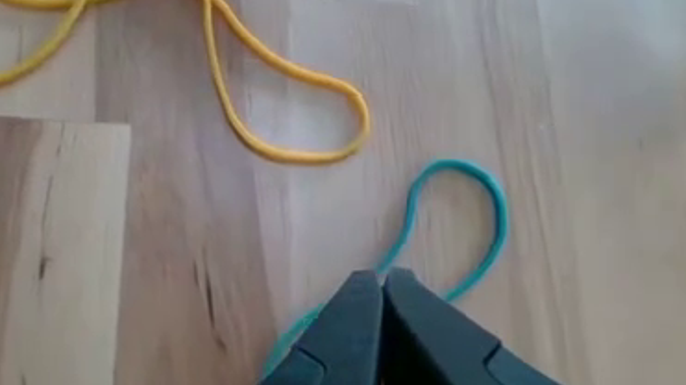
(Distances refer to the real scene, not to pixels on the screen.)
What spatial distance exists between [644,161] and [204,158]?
0.467 feet

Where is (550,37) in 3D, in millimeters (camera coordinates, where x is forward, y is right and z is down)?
(207, 71, -53)

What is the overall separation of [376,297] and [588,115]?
0.141 m

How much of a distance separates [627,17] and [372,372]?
0.652 ft

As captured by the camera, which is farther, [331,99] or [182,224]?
[331,99]

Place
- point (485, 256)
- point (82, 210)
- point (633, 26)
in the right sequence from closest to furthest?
1. point (82, 210)
2. point (485, 256)
3. point (633, 26)

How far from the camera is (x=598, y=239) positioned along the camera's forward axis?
0.187 meters

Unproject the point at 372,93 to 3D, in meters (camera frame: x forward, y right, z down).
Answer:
(0.185, 0.009, -0.030)

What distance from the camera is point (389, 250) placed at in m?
0.170

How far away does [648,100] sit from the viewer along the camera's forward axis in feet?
0.681

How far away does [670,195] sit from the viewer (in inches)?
7.79

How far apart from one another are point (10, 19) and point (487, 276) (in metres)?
0.155

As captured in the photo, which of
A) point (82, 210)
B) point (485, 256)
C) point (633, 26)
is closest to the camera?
point (82, 210)

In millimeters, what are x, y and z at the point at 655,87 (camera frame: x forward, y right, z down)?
(211, 109, -36)

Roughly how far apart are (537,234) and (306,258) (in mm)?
71

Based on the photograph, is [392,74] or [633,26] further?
[633,26]

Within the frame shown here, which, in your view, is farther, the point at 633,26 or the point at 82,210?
the point at 633,26

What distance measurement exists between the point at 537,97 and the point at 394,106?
0.163 ft

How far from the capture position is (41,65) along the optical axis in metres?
0.164

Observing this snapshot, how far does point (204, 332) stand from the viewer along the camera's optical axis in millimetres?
153

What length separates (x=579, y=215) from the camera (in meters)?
0.188

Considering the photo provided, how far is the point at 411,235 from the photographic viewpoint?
0.173m

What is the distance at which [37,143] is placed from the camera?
0.517 ft
